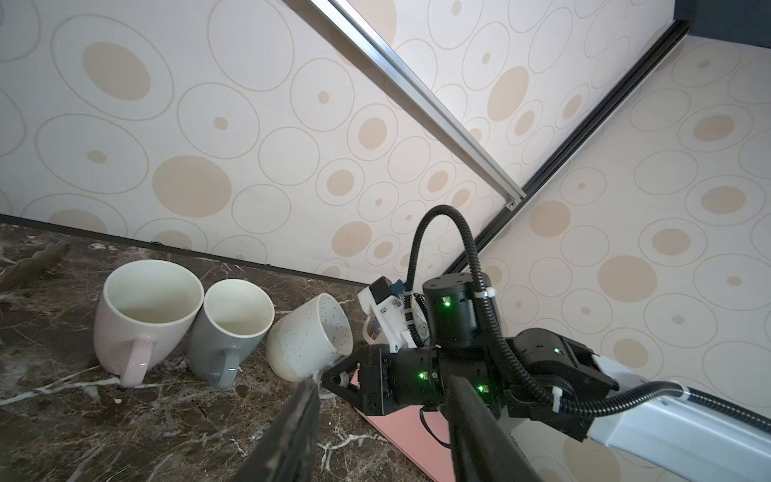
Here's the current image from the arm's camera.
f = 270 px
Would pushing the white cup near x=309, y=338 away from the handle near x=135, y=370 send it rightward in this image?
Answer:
Yes.
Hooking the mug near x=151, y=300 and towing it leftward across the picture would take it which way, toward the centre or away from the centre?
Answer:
Away from the centre.
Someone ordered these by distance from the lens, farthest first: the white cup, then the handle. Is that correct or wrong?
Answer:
Correct.
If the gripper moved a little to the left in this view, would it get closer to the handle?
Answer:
Yes.
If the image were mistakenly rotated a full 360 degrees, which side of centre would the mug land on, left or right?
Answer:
Left.
